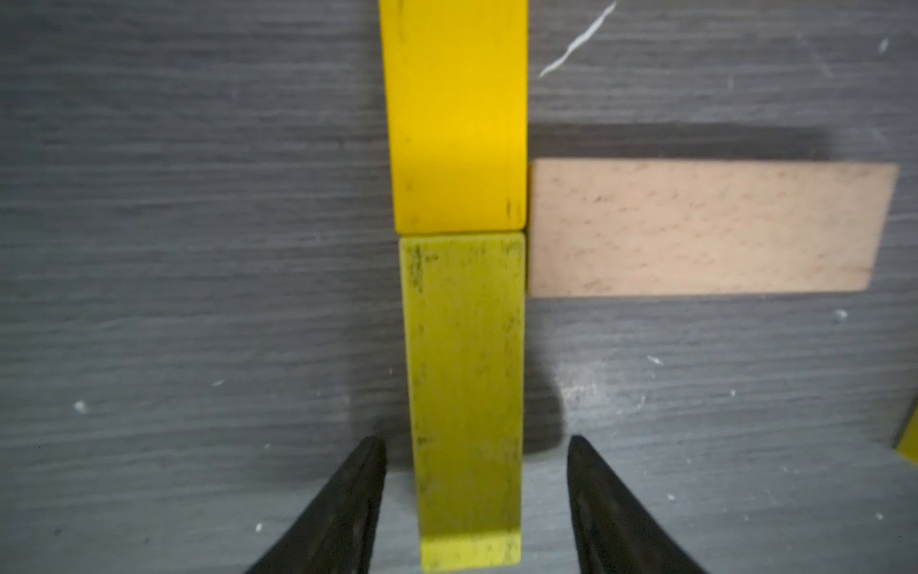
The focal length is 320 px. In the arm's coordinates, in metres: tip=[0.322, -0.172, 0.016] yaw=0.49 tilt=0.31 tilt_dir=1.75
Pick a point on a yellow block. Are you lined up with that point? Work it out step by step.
Yellow block: pixel (454, 44)
Going straight down, the gripper lands at: (467, 457)
Offset right in the picture ≈ -0.004 m
Offset up in the picture ≈ 0.095 m
Picture right, in the arm's axes = (cos(yaw), sin(yaw)) = (cos(0.49), sin(0.49)) = (0.882, 0.471)
Picture up, in the arm's axes = (-sin(yaw), cos(yaw)) = (-0.471, 0.882)
Move = offset right × picture right + offset up × picture up = -0.004 × (0.882, 0.471) + 0.095 × (-0.471, 0.882) = (-0.048, 0.082) m
New position = tip + move = (0.322, -0.172) + (-0.048, 0.082) = (0.274, -0.090) m
Length of the move = √((-0.048)² + 0.082²) = 0.095 m
Lined up (within 0.02 m)? 0.095 ≥ 0.02, so no
